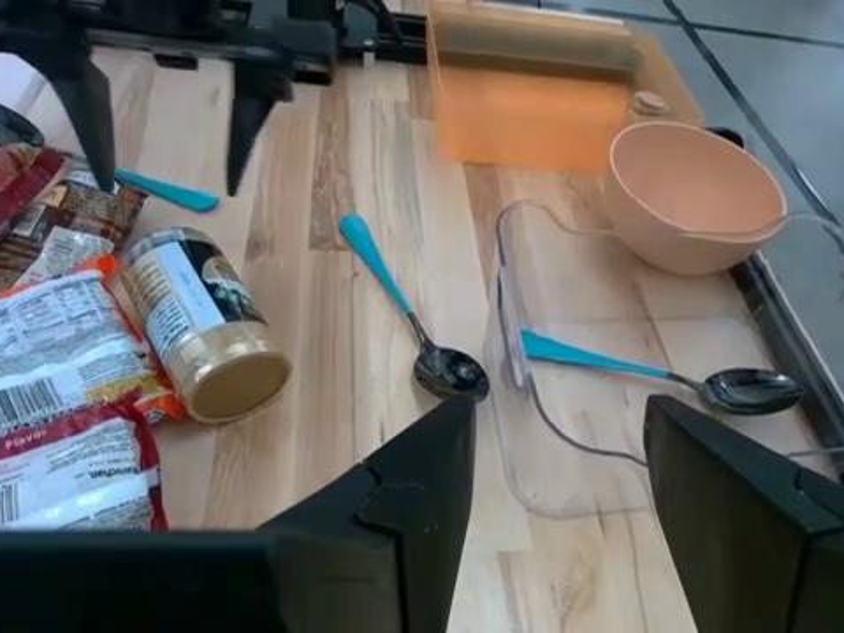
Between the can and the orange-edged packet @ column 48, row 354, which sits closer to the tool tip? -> the can
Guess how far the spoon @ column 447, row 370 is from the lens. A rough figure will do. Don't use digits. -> fourteen inches
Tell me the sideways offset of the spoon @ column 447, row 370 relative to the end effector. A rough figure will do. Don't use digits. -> left two inches
